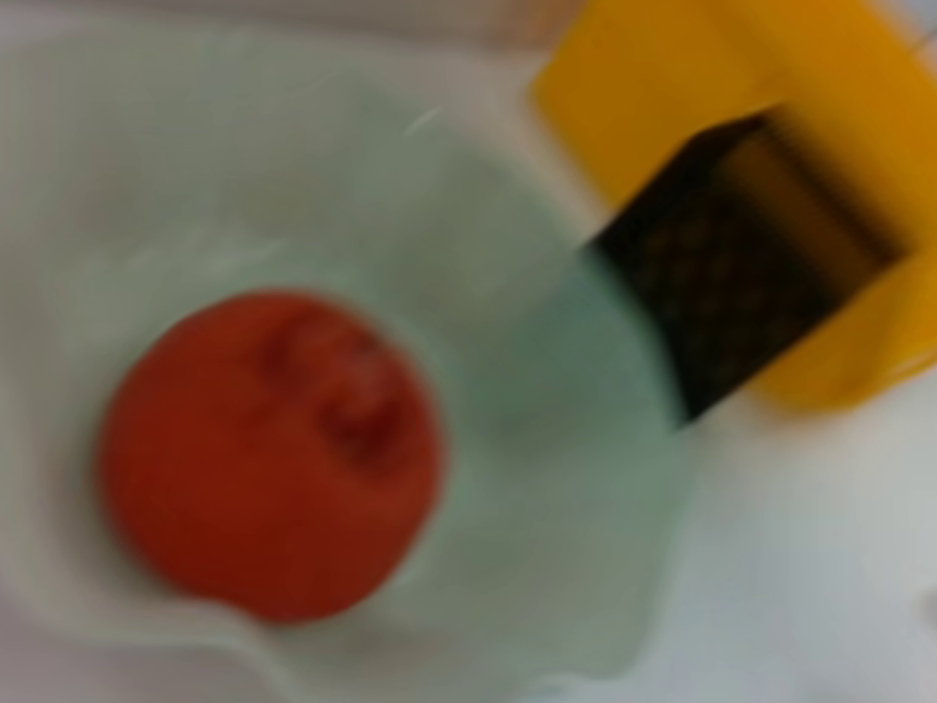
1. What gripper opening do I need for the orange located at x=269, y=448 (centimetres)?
around 8 centimetres
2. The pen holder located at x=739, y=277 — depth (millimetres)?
around 355 millimetres
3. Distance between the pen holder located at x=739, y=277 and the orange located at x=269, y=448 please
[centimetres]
around 18 centimetres
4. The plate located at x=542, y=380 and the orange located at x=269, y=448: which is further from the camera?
the plate
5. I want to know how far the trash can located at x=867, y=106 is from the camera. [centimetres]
around 52 centimetres
